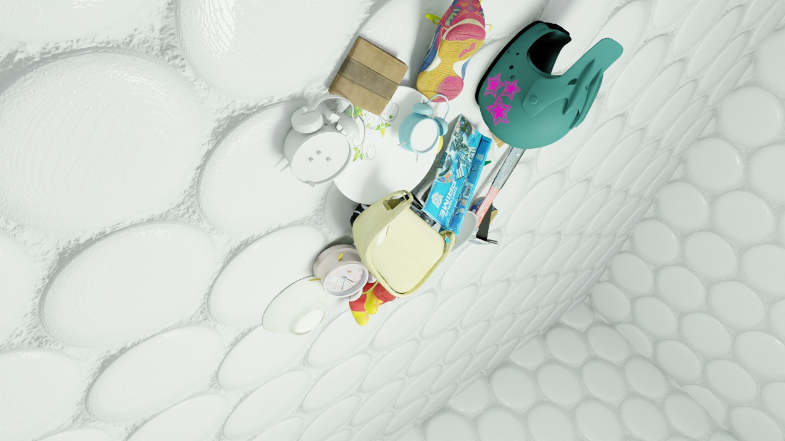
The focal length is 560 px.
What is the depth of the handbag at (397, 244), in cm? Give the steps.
Opposite edges: (364, 210), (432, 274)
Actual size: about 18.7 cm
Size in pixels = sqrt((432 - 364)^2 + (274 - 210)^2) = 93 px
Distance = focal length * actual size / size in pixels = 560 * 18.7 / 93 = 112.6 cm
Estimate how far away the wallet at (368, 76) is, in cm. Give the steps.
Opposite edges: (384, 50), (353, 105)
Actual size: about 10.1 cm
Size in pixels = sqrt((384 - 353)^2 + (105 - 50)^2) = 63 px
Distance = focal length * actual size / size in pixels = 560 * 10.1 / 63 = 89.8 cm
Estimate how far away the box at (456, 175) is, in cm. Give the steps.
Opposite edges: (477, 130), (438, 232)
Actual size: about 23.5 cm
Size in pixels = sqrt((477 - 438)^2 + (232 - 130)^2) = 109 px
Distance = focal length * actual size / size in pixels = 560 * 23.5 / 109 = 120.7 cm
